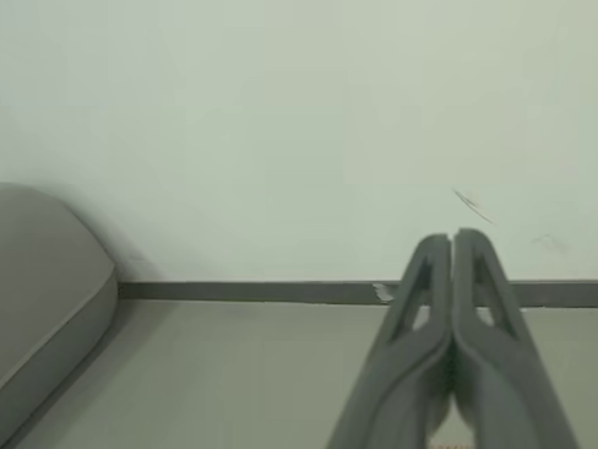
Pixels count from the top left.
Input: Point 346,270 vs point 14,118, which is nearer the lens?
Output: point 346,270
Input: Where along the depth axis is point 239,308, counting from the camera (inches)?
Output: ~42 in
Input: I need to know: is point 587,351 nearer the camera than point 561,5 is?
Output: no
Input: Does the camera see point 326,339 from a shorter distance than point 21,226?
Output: yes
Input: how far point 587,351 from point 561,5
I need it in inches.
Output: ~15 in
